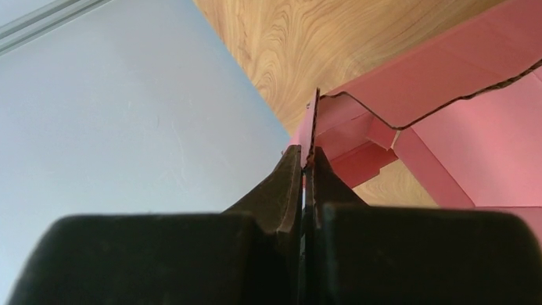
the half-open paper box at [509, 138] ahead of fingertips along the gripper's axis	1.5cm
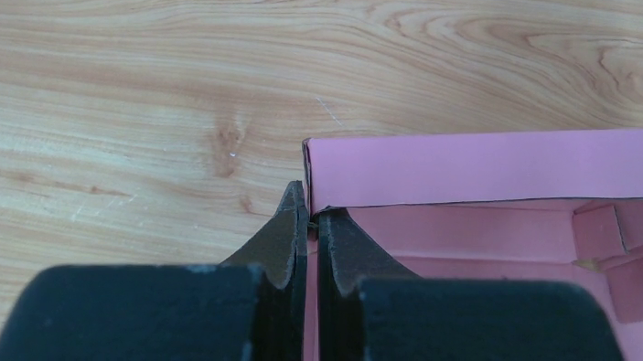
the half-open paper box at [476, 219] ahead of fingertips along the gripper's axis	0.7cm
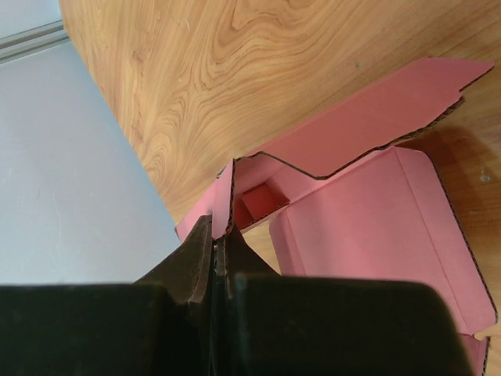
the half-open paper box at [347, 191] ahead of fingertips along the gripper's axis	2.4cm
